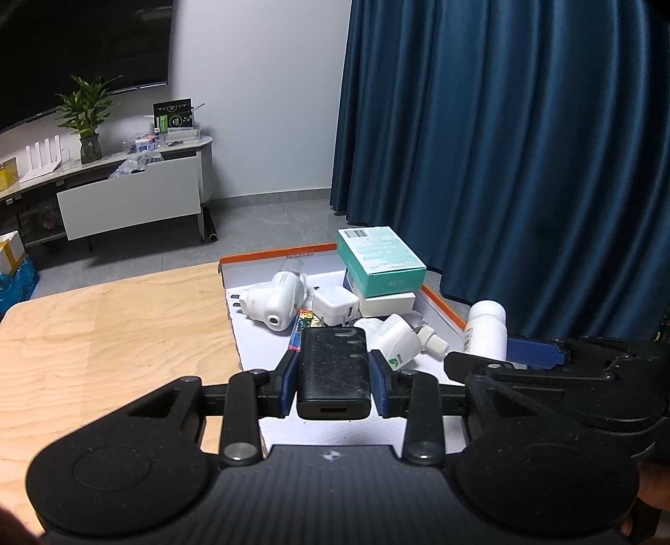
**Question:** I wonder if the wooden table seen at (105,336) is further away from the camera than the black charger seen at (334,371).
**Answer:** yep

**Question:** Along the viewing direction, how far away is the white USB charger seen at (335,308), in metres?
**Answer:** around 0.323 m

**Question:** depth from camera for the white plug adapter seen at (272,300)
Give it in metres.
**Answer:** around 0.326 m

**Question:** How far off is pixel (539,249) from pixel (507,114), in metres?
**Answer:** around 0.406 m

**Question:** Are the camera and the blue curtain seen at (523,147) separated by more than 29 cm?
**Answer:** yep

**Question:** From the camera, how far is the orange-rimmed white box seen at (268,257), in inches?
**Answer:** around 16.0 in

